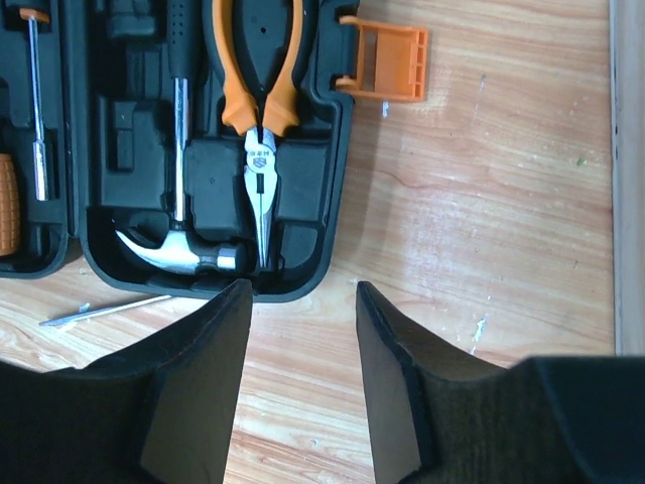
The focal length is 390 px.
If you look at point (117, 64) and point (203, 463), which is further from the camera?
point (117, 64)

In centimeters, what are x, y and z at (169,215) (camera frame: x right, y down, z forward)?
(-8.6, -1.4, 22.5)

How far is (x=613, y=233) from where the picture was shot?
0.671 ft

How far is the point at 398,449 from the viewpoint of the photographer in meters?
0.075

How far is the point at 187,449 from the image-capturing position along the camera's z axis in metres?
0.079

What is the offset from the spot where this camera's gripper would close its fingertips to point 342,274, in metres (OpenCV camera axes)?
(0.020, 0.001, 0.082)

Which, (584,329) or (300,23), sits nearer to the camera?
(300,23)

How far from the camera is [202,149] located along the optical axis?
0.208 meters

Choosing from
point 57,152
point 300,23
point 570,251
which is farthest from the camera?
point 57,152

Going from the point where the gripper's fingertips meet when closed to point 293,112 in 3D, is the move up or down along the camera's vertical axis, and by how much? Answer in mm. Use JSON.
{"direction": "up", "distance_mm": 83}

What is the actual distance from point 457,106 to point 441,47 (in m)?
0.031

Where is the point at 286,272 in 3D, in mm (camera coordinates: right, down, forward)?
(-19, 19, 226)

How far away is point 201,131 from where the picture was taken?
216 mm

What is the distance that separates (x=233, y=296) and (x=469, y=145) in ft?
0.507

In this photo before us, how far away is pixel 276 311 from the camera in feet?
0.791

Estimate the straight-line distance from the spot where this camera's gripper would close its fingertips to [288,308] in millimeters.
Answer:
94

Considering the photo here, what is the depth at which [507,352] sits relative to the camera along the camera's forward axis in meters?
0.223

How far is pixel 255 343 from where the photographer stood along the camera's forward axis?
24.6 centimetres

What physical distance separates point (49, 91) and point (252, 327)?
0.585 ft

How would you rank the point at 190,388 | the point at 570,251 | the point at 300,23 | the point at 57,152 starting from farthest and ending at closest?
1. the point at 57,152
2. the point at 570,251
3. the point at 300,23
4. the point at 190,388

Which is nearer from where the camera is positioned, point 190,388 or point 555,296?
point 190,388

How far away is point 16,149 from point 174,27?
126 mm

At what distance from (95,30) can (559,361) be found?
25.3cm

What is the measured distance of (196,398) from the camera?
84 millimetres

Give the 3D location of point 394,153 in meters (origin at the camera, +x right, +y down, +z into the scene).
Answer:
(0.042, -0.047, 0.217)

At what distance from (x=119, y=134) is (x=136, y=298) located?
105mm

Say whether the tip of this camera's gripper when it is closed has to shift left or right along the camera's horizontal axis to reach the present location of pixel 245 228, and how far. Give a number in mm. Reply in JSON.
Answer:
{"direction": "left", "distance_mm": 33}
